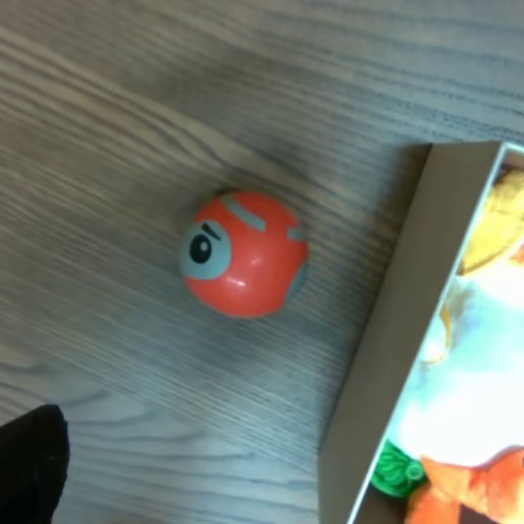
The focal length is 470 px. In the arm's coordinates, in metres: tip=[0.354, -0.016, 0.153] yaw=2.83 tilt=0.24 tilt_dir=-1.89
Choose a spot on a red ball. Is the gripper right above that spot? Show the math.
Red ball: at (245, 248)
Going straight down, the gripper lands at: (297, 283)
Gap right in the image ≈ -0.021 m
Gap up in the image ≈ 0.017 m
Image right, in the arm's axes = (cos(yaw), sin(yaw)) = (cos(2.83), sin(2.83)) = (-0.952, 0.307)
Image up, in the arm's axes = (-sin(yaw), cos(yaw)) = (-0.307, -0.952)
Move = gap right × image right + gap up × image up = -0.021 × (-0.952, 0.307) + 0.017 × (-0.307, -0.952) = (0.015, -0.023) m
Goal = tip + move = (0.354, -0.016) + (0.015, -0.023) = (0.369, -0.039) m
Distance to move = √(0.015² + (-0.023)²) = 0.027 m
Lined up (within 0.02 m)? 0.027 ≥ 0.02, so no
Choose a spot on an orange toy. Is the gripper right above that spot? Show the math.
Orange toy: at (491, 489)
Going straight down, the gripper lands at: (297, 283)
Gap right in the image ≈ 0.082 m
Gap up in the image ≈ -0.080 m
Image right, in the arm's axes = (cos(yaw), sin(yaw)) = (cos(2.83), sin(2.83)) = (-0.952, 0.307)
Image up, in the arm's axes = (-sin(yaw), cos(yaw)) = (-0.307, -0.952)
Move = gap right × image right + gap up × image up = 0.082 × (-0.952, 0.307) + (-0.080) × (-0.307, -0.952) = (-0.054, 0.101) m
Goal = tip + move = (0.354, -0.016) + (-0.054, 0.101) = (0.300, 0.085) m
Distance to move = √((-0.054)² + 0.101²) = 0.115 m
Lined up (within 0.02 m)? 0.115 ≥ 0.02, so no
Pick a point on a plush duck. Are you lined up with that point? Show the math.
Plush duck: at (470, 406)
Going straight down, the gripper lands at: (297, 283)
Gap right in the image ≈ 0.072 m
Gap up in the image ≈ -0.044 m
Image right, in the arm's axes = (cos(yaw), sin(yaw)) = (cos(2.83), sin(2.83)) = (-0.952, 0.307)
Image up, in the arm's axes = (-sin(yaw), cos(yaw)) = (-0.307, -0.952)
Move = gap right × image right + gap up × image up = 0.072 × (-0.952, 0.307) + (-0.044) × (-0.307, -0.952) = (-0.055, 0.064) m
Goal = tip + move = (0.354, -0.016) + (-0.055, 0.064) = (0.299, 0.048) m
Distance to move = √((-0.055)² + 0.064²) = 0.084 m
Lined up (within 0.02 m)? 0.084 ≥ 0.02, so no
